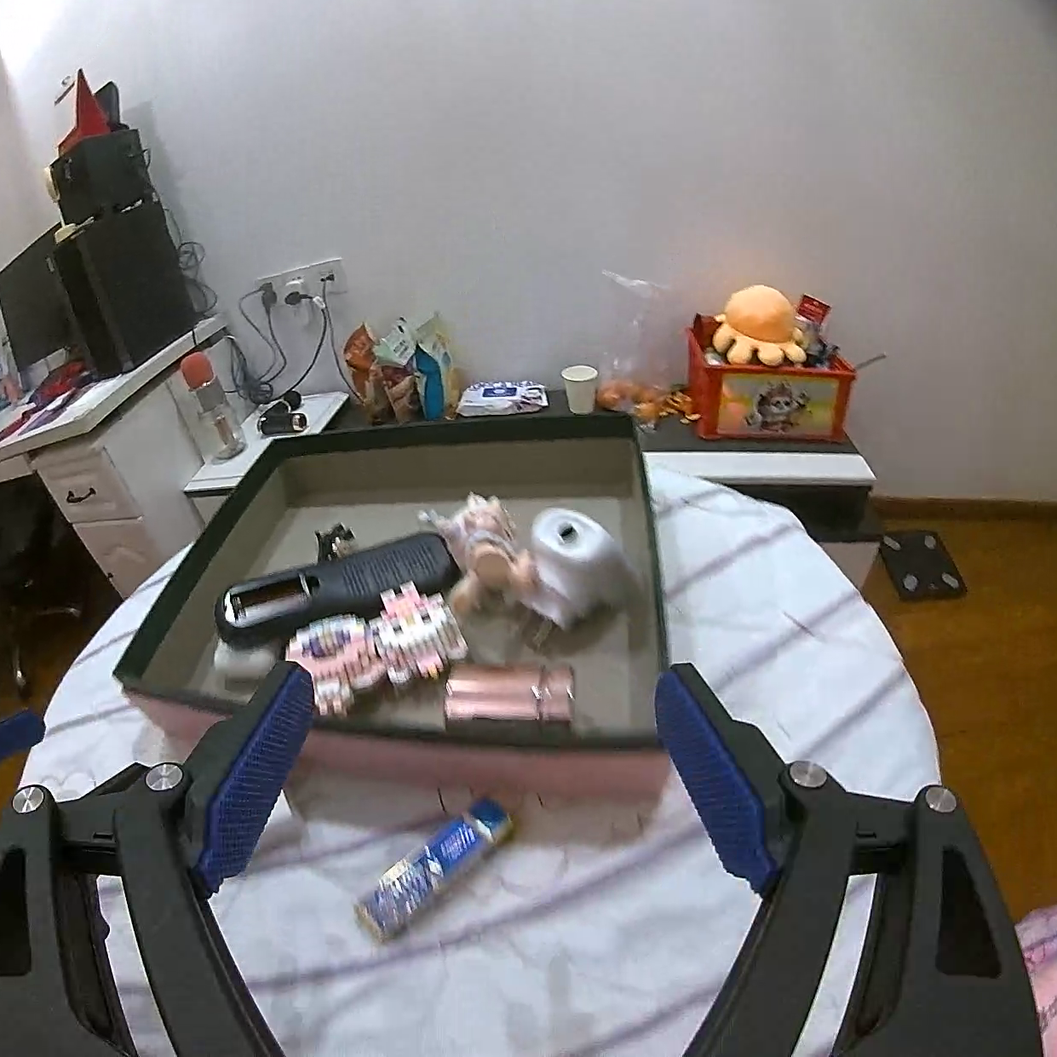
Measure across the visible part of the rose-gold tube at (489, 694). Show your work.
Real size ≈ 5.2 cm
Opposite edges: (445, 694), (573, 694)
Apparent size = 573 − 445 = 128 px
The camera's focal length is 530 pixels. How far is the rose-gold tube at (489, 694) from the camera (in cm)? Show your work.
Depth = focal length × real size ÷ apparent size = 530 × 5.2 ÷ 128 = 21.5 cm
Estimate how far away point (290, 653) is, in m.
0.263
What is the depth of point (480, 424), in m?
0.362
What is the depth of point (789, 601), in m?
0.264
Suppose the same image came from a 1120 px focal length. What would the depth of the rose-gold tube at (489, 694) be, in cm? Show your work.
Depth = focal length × real size ÷ apparent size = 1120 × 5.2 ÷ 128 = 45.5 cm
